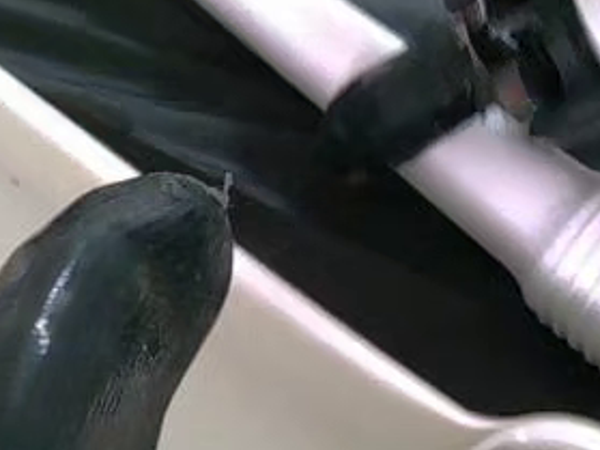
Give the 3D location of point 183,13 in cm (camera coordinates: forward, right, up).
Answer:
(34.1, -4.4, 8.2)

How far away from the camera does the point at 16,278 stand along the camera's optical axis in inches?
2.88

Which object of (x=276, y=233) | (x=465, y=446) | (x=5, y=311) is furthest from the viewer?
(x=276, y=233)

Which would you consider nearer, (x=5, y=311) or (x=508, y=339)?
(x=5, y=311)

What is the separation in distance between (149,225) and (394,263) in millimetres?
186

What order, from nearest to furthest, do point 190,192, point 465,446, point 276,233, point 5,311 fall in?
point 5,311 < point 190,192 < point 465,446 < point 276,233

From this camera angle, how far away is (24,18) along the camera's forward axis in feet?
1.050

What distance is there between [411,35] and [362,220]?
0.389 feet

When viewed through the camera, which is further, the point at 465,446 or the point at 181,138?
the point at 181,138

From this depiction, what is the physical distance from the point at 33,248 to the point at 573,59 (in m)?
0.173

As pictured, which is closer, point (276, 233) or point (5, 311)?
point (5, 311)

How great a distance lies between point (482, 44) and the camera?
233mm

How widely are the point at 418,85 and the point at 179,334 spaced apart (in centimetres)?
17.1

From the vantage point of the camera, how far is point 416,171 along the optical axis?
269 mm

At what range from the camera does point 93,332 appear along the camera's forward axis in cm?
7.1

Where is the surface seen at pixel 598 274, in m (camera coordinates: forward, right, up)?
(0.229, 0.080, -0.013)

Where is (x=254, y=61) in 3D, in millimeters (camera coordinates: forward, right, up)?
(329, -16, 62)

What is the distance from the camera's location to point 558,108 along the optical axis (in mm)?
229

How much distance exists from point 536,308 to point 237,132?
0.374ft

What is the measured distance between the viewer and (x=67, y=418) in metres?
0.066

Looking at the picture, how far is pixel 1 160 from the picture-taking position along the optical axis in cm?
24.5

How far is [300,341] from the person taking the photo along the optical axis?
0.673 feet

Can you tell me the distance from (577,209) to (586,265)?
1.7cm
